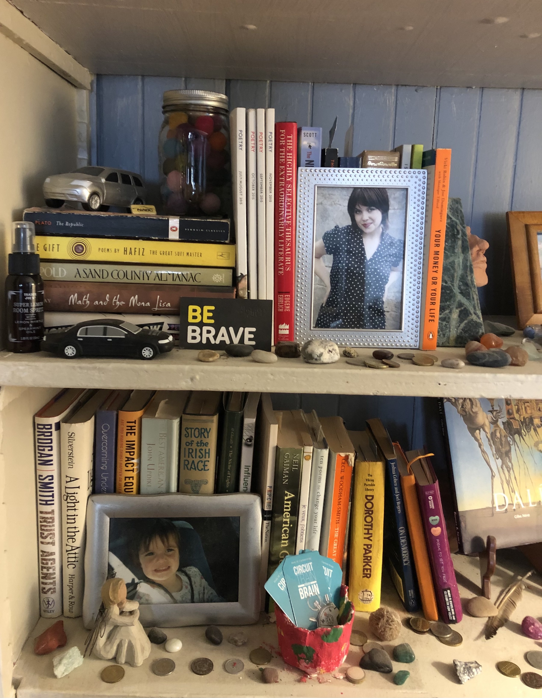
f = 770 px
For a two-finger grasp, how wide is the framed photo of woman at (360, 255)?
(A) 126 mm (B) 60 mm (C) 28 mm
A
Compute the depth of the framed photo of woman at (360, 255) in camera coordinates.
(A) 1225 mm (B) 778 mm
B
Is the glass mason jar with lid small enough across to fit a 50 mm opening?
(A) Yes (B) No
B
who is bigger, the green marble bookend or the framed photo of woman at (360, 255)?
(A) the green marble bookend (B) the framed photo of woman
B
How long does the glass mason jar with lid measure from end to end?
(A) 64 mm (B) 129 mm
B
